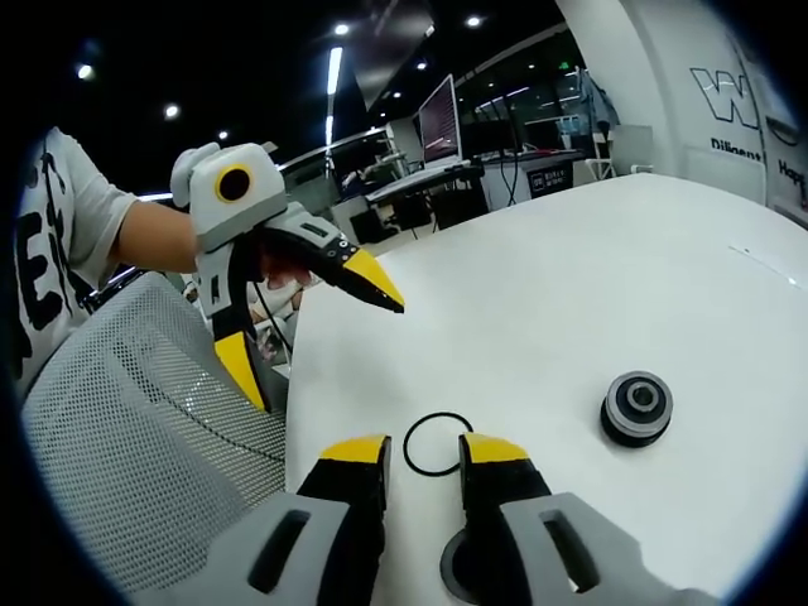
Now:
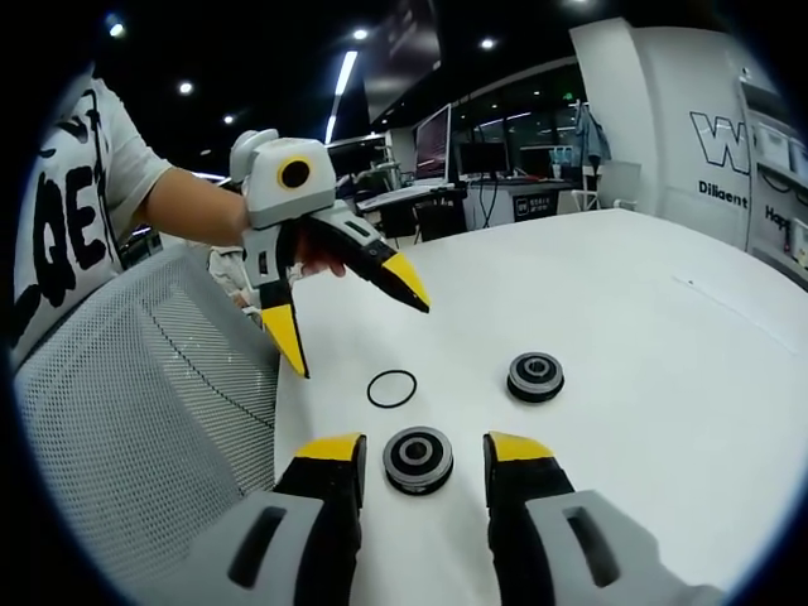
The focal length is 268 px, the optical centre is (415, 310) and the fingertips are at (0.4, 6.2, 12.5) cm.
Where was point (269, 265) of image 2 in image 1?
[221, 290]
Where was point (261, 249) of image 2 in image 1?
[214, 273]
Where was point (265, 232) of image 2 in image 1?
[217, 254]
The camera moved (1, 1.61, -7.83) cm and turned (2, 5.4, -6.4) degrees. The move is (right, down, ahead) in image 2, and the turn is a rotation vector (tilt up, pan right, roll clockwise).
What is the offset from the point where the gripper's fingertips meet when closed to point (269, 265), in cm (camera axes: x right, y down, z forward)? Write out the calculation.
Same point in image 1: (221, 290)
Lens distortion: too large to triangulate
Depth: about 16.9 cm
Right of the camera: about -10.4 cm
Down from the camera: about -3.2 cm
Offset = (right, down, depth) - fingertips = (-10.4, -3.2, 16.9) - (0.4, 6.2, 12.5) = (-10.8, -9.4, 4.4) cm
Is that point where the fingertips would close? no
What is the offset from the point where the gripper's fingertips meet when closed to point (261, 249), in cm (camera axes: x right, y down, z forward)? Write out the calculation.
Same point in image 1: (214, 273)
Lens distortion: too large to triangulate
Depth: about 17.5 cm
Right of the camera: about -11.7 cm
Down from the camera: about -4.6 cm
Offset = (right, down, depth) - fingertips = (-11.7, -4.6, 17.5) - (0.4, 6.2, 12.5) = (-12.1, -10.8, 5.0) cm
Is that point where the fingertips would close? no
